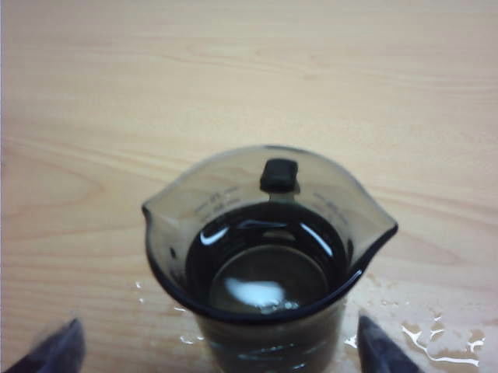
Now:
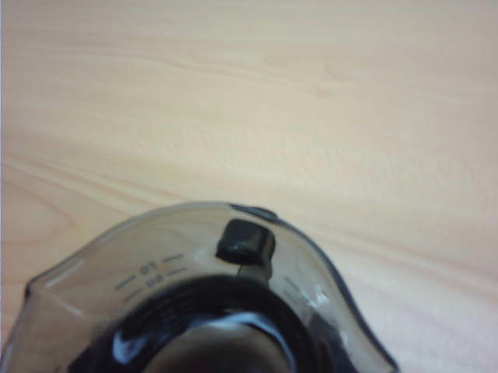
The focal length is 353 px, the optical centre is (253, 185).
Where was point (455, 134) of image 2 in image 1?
[423, 105]
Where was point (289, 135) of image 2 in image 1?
[284, 112]
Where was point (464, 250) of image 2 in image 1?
[432, 188]
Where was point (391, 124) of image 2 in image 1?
[370, 99]
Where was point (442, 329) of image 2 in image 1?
[417, 243]
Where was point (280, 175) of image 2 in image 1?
[279, 142]
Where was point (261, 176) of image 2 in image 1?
[262, 144]
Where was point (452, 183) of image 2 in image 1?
[422, 141]
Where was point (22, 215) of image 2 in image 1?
[54, 184]
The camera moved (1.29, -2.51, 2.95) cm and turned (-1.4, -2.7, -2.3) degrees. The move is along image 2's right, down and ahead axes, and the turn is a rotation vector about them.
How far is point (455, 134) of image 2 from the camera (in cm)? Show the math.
Match in image 1: (423, 105)
Lens distortion: small
With the camera's turn undone = (423, 105) rotated by (1.4, 2.7, 2.3) degrees = (448, 101)
Shift in y = 101 - 134 = -33 px
Pixels from centre = 101 - 185 = -84 px
Depth = (focal length * move down - pixels from centre * move ahead) / shift = (353 * (-2.51) - (-84) * 2.95) / (-33) = (-886.03 - (-247.8)) / (-33) = -638.23 / (-33) = 19.3 cm
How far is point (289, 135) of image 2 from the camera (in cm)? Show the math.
Match in image 1: (284, 112)
Lens distortion: small
With the camera's turn undone = (284, 112) rotated by (1.4, 2.7, 2.3) degrees = (304, 104)
Shift in y = 104 - 135 = -31 px
Pixels from centre = 104 - 185 = -81 px
Depth = (focal length * move down - pixels from centre * move ahead) / shift = (353 * (-2.51) - (-81) * 2.95) / (-31) = (-886.03 - (-238.95)) / (-31) = -647.08 / (-31) = 20.9 cm
